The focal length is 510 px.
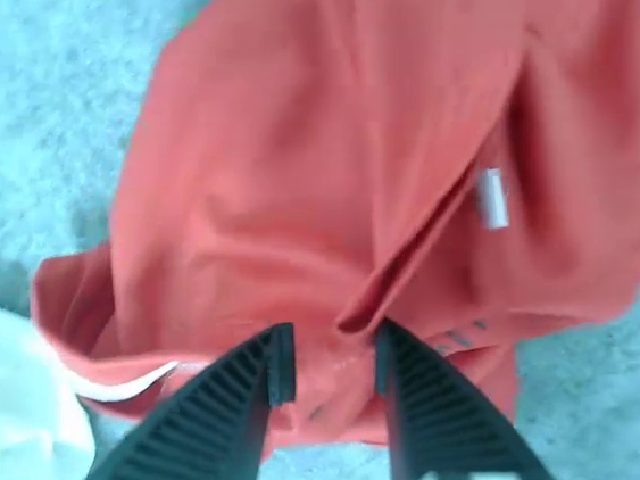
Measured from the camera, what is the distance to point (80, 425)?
0.204 m

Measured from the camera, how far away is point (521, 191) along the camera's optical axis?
0.508 ft

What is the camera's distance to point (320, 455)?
226 mm

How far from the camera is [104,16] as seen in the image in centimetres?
18.3

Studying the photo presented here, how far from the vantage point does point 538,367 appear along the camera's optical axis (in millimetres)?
209

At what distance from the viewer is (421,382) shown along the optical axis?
0.342ft

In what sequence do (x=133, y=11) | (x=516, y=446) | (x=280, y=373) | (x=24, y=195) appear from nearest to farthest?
1. (x=516, y=446)
2. (x=280, y=373)
3. (x=133, y=11)
4. (x=24, y=195)

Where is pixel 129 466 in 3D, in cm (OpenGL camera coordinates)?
(-3.0, -3.6, -8.1)

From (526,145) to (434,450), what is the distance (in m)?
0.100

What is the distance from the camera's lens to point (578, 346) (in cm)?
20.6

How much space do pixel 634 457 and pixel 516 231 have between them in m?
0.137

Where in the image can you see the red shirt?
(337,170)

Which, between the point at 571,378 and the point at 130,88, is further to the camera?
the point at 571,378

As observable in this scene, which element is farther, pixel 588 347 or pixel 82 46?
pixel 588 347

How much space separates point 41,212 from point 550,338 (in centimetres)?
20.8

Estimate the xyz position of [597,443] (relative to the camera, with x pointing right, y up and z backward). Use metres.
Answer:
(0.118, -0.087, -0.217)

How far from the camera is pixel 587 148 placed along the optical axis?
0.148 metres
